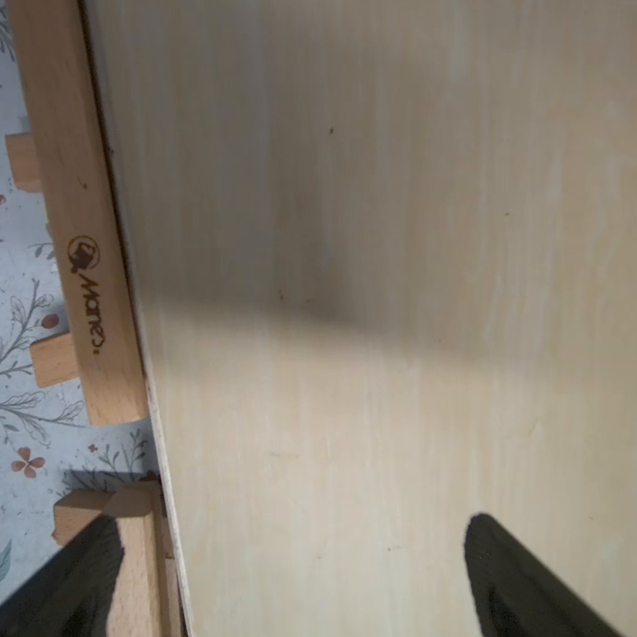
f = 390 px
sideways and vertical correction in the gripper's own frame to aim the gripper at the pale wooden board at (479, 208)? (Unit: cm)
The alignment correction needed for the pale wooden board at (479, 208) in the gripper's own frame is 6.7 centimetres right and 5.9 centimetres up.

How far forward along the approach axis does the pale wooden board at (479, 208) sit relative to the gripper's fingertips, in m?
Moving straight along its axis, the tool tip reaches the level of the pale wooden board at (479, 208) after 0.074 metres.

